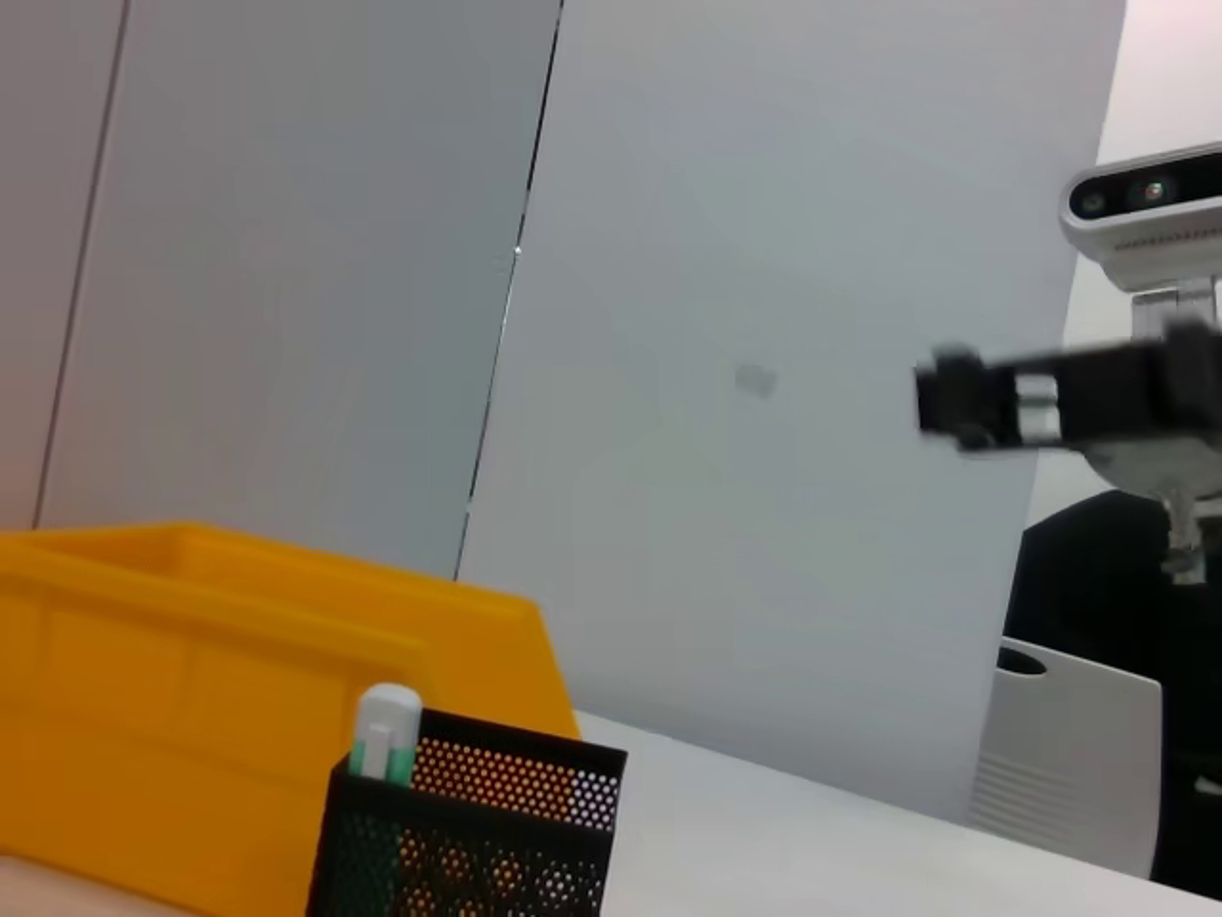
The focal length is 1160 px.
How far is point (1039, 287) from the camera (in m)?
0.815
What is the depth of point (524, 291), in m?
0.900
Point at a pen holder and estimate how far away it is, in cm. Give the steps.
Pixel: (480, 831)
Opposite edges: (326, 805), (610, 852)
Apparent span = √((610 - 326)² + (852 - 805)²) = 288 px
Real span ≈ 6.9 cm
Distance from the camera = focal length × real span / apparent span = 1160 × 6.9 / 288 = 27.8 cm
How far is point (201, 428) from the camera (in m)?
0.613
